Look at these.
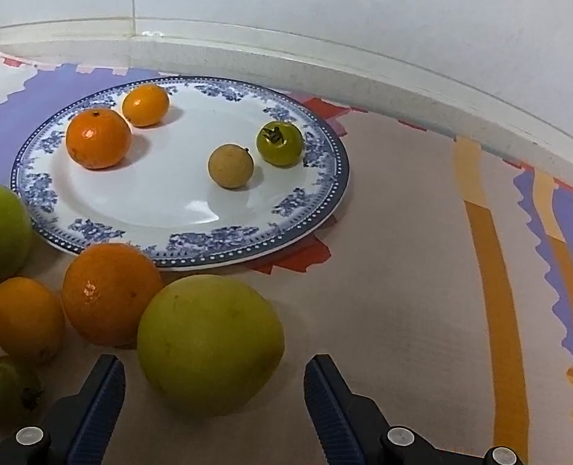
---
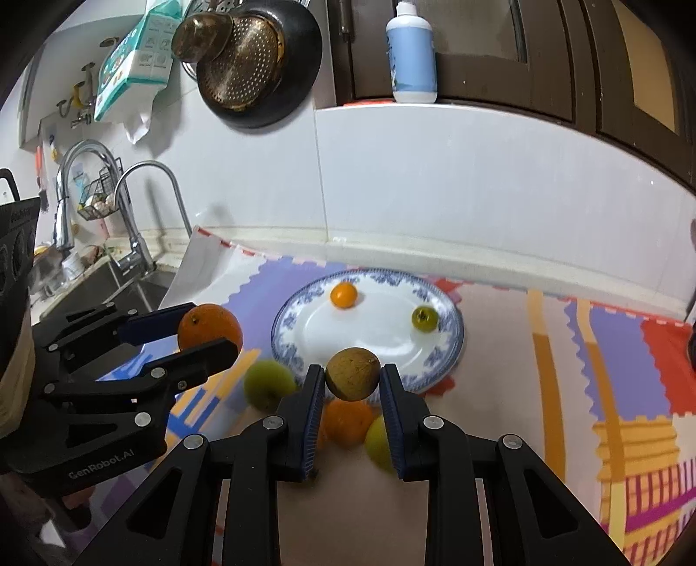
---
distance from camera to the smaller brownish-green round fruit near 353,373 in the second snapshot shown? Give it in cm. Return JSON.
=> {"result_cm": 11}
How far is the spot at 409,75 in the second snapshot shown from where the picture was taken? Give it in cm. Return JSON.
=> {"result_cm": 24}
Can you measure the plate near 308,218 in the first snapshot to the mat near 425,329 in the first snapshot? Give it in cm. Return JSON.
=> {"result_cm": 8}
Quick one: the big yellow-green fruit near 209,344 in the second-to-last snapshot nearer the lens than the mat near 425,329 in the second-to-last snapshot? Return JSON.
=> {"result": true}
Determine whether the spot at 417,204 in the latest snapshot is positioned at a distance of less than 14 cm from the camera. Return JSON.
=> {"result": false}
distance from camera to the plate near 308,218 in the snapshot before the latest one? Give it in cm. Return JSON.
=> {"result_cm": 20}
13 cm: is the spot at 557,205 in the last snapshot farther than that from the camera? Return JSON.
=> {"result": true}
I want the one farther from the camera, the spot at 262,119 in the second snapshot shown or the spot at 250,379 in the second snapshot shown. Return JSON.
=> {"result": "spot at 262,119 in the second snapshot shown"}
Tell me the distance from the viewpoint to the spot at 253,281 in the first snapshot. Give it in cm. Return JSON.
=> {"result_cm": 18}
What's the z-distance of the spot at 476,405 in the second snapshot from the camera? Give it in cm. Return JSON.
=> {"result_cm": 22}
